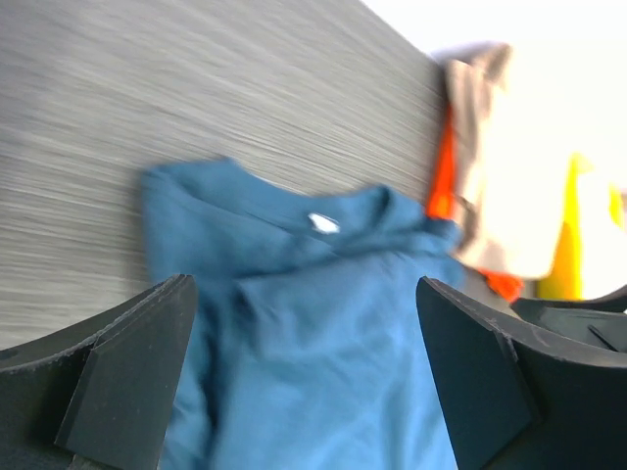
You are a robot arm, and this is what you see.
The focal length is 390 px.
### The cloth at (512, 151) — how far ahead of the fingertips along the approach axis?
26.9 centimeters

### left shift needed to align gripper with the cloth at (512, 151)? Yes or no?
no

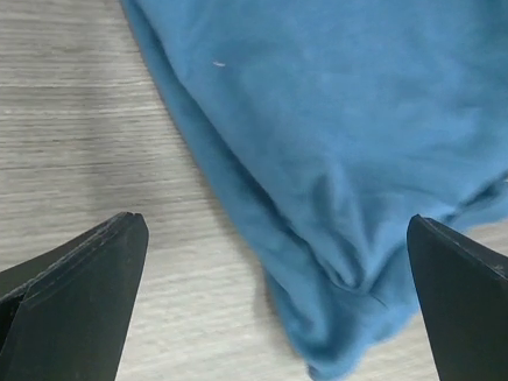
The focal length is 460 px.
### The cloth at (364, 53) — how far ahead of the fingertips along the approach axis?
9.3 centimeters

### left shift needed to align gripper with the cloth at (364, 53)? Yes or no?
no

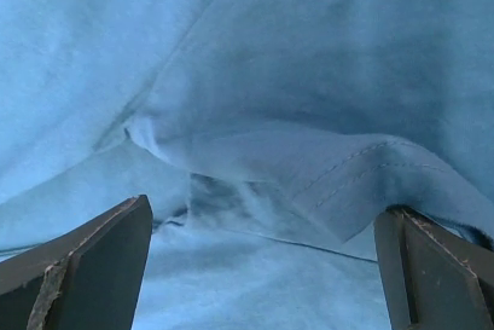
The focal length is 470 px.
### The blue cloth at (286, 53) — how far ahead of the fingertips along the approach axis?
6.1 centimeters

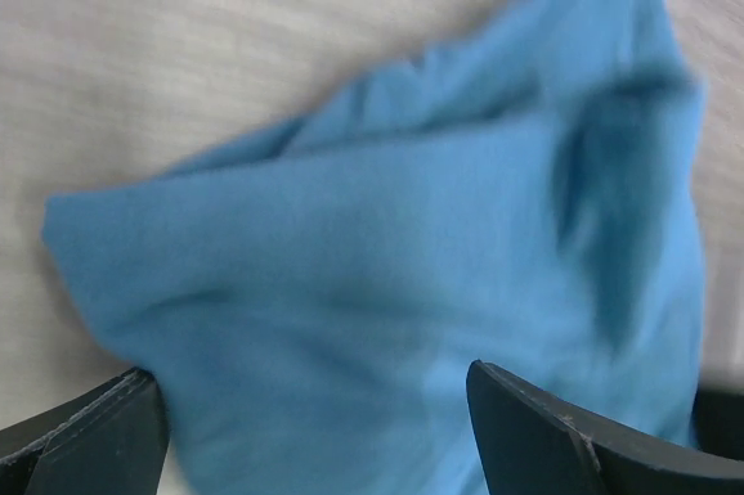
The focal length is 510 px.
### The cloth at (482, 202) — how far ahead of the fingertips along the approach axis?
6.8 centimeters

